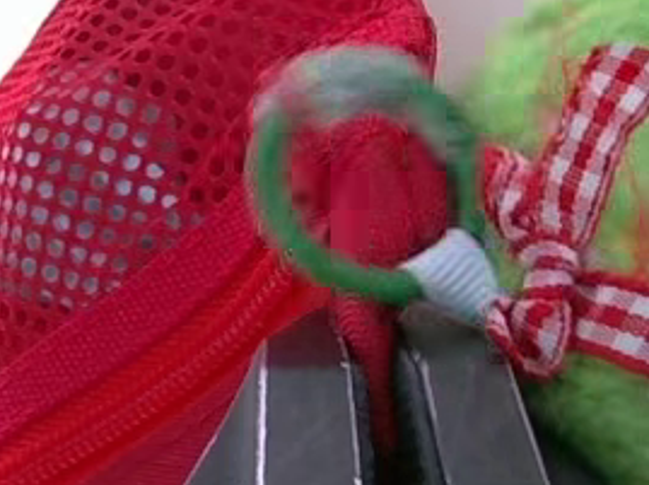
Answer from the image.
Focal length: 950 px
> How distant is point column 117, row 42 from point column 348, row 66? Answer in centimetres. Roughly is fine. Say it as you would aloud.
Seven centimetres
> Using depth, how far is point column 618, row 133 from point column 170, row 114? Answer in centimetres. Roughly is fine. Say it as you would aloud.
Seven centimetres
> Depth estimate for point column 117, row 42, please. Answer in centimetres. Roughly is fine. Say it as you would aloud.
Fifteen centimetres
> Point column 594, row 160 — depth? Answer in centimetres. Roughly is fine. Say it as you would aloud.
Eight centimetres
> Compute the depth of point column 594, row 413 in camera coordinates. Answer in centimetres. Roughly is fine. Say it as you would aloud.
Seven centimetres
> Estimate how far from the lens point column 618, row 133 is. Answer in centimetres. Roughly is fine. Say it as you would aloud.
Eight centimetres
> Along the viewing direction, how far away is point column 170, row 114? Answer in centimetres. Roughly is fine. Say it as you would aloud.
Fourteen centimetres
